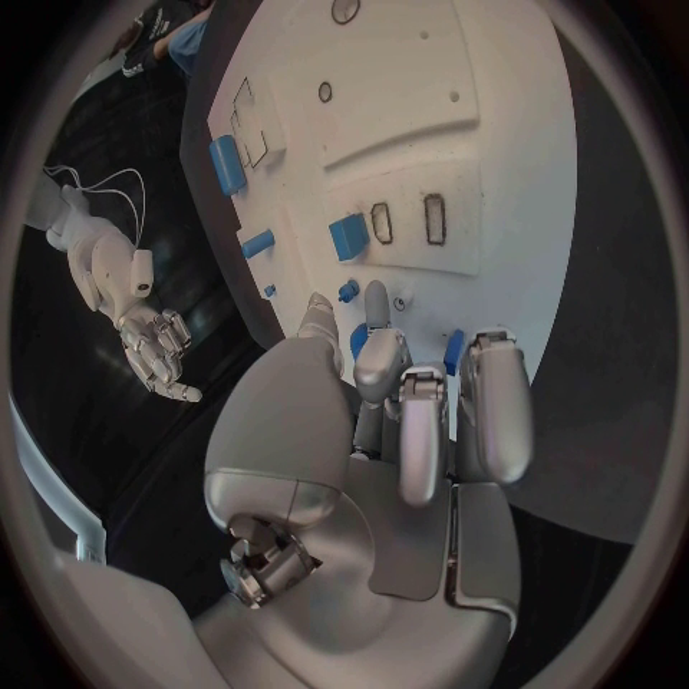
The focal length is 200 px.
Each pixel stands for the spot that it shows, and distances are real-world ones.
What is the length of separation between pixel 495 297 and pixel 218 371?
133.4 cm

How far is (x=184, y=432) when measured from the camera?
771 millimetres

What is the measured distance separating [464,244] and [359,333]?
121mm

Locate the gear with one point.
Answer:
[356,343]

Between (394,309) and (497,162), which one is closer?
(497,162)

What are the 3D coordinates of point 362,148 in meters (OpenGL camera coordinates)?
(0.009, 0.097, -0.096)

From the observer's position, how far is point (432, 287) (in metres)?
0.126

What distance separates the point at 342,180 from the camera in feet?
0.408

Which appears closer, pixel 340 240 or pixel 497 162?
pixel 497 162

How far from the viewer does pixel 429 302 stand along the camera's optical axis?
134mm

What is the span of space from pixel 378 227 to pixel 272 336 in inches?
14.86

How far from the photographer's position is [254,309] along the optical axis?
0.434 m

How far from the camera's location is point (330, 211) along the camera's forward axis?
0.468ft

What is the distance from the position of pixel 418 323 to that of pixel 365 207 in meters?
0.082

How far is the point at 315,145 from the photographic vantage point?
0.368 feet

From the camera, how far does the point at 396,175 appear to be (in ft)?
0.311

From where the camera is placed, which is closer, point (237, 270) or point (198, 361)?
point (237, 270)

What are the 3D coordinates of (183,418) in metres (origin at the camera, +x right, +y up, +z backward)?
(-0.947, -0.337, -0.842)
